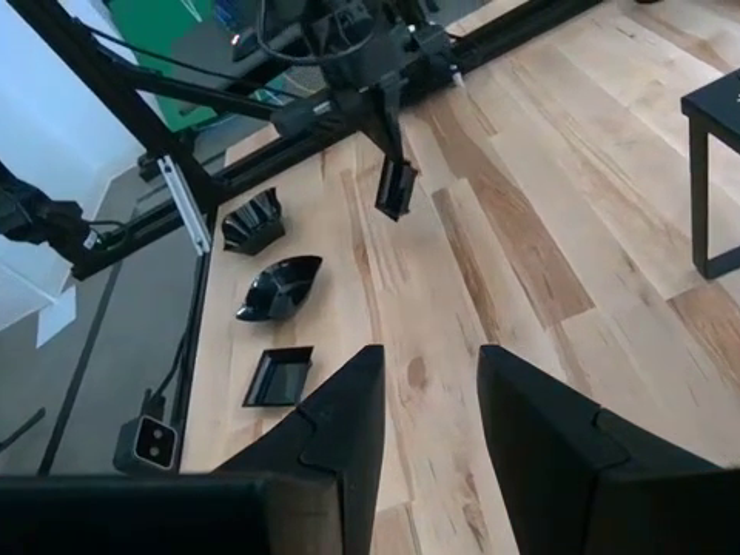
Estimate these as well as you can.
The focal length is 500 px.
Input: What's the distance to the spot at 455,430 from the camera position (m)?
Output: Somewhere near 0.372 meters.
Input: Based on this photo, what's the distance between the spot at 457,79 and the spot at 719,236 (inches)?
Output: Around 17.0 inches, point to point.
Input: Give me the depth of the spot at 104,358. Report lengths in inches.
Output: Around 90.5 inches.
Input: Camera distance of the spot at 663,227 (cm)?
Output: I'd estimate 39.7 centimeters.
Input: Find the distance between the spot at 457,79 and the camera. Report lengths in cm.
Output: It's about 69.3 centimeters away.
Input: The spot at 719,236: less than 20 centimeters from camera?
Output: no
